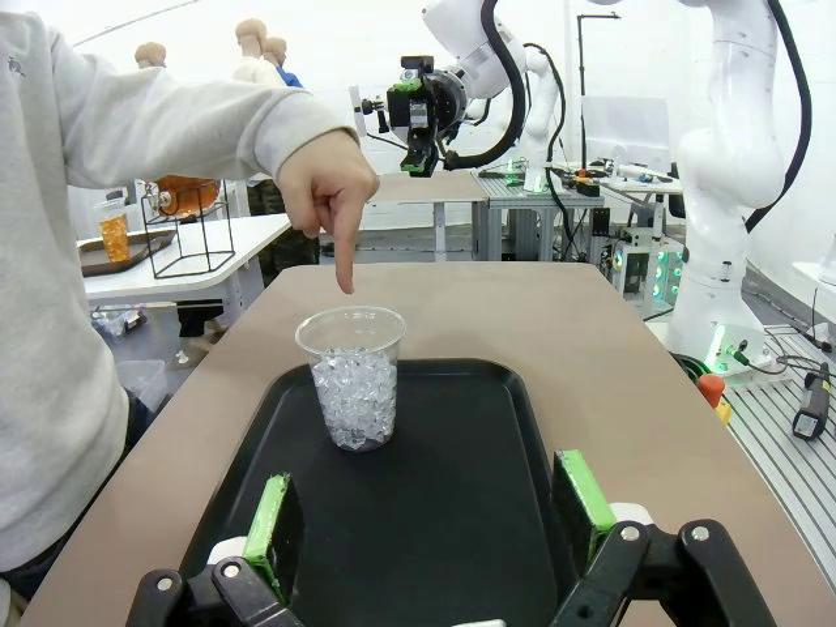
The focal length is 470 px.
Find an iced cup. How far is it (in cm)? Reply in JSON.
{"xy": [358, 405], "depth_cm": 38.3}
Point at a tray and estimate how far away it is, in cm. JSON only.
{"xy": [431, 529], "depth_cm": 32.8}
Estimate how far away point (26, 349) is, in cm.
31.8
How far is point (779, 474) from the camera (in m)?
0.490
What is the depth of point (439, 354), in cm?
56.2
